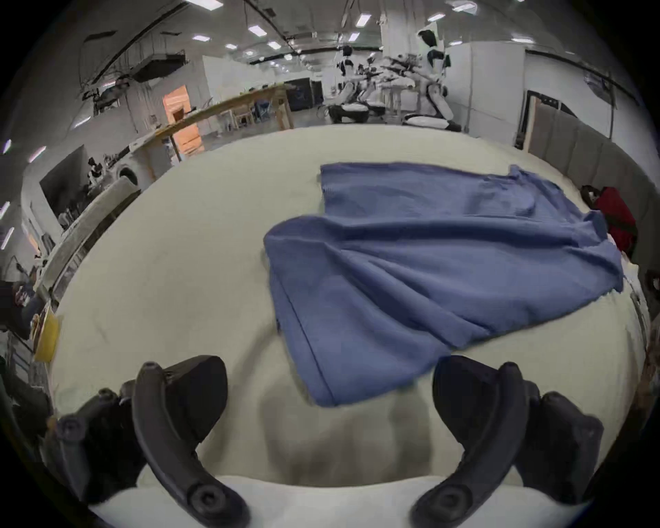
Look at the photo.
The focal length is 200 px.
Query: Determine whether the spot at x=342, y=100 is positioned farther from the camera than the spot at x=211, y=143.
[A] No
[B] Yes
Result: A
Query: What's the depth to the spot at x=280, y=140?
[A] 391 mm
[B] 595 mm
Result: B
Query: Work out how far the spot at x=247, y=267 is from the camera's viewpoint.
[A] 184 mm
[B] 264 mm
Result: A
